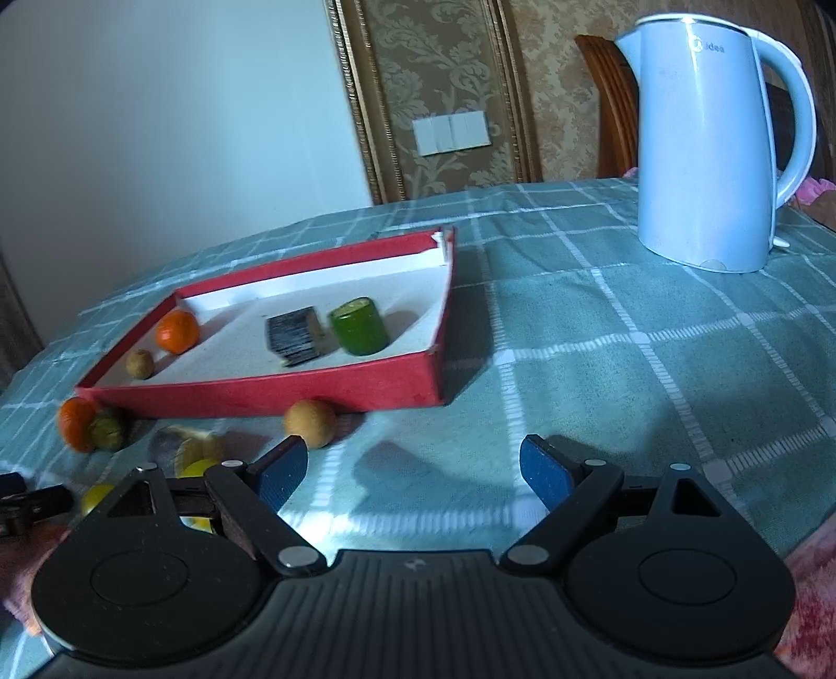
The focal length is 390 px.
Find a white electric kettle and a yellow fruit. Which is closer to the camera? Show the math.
White electric kettle: pixel (712, 191), depth ≈ 23.3 cm
Yellow fruit: pixel (312, 420), depth ≈ 18.4 cm
Comparison: 18.4 < 23.3
Answer: yellow fruit
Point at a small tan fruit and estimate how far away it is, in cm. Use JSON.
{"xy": [140, 361], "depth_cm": 28.1}
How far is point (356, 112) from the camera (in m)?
0.73
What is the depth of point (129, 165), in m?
0.74
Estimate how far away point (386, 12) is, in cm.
62.7
